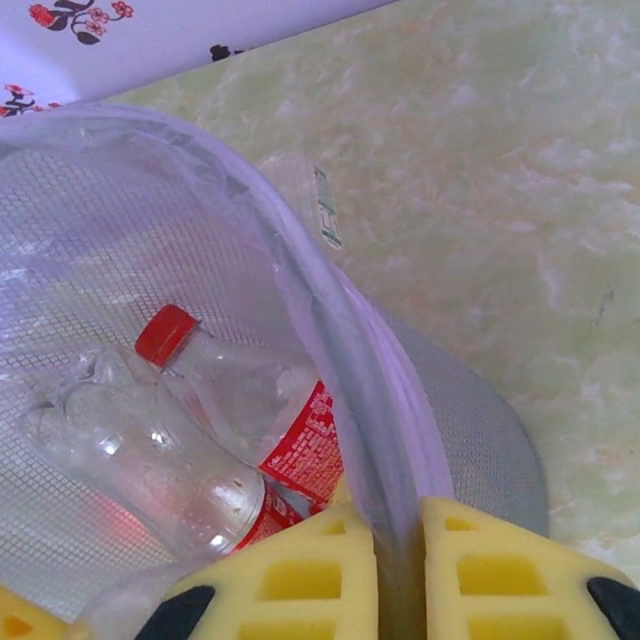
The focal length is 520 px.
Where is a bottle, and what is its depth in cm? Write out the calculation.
Position in the image: (260, 399)
Edge pixels: (218, 442), (279, 349)
Size in pixels = √((279 − 218)² + (442 − 349)²) = 111 px
Physical size ≈ 6.0 cm
Distance from the camera = focal length × physical size ÷ size in pixels = 520 × 6.0 ÷ 111 = 28.1 cm
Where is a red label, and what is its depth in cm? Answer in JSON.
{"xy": [304, 463], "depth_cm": 25.7}
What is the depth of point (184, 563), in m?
0.26
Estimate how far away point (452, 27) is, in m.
0.44
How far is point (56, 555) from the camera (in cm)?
24.5
